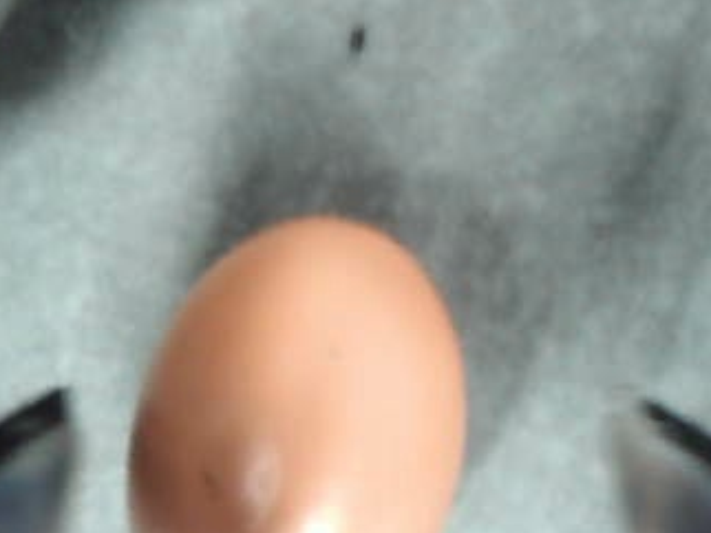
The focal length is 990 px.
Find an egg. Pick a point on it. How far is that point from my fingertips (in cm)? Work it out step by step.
Where the fingertips would meet: pixel (345, 412), depth ~ 13.4 cm
Egg: pixel (301, 412), depth ~ 11.9 cm
Ahead = object depth - fingertip depth = 11.9 - 13.4 = -1.5 cm
Right of the fingertips ~ -0.5 cm
Down from the fingertips ~ -0.3 cm
Straight-line distance = sqrt(ahead**2 + right**2 + down**2) = sqrt((-1.5)**2 + (-0.5)**2 + (-0.3)**2) = 1.6 cm
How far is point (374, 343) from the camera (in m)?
0.122
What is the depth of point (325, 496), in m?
0.119
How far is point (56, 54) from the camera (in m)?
0.155
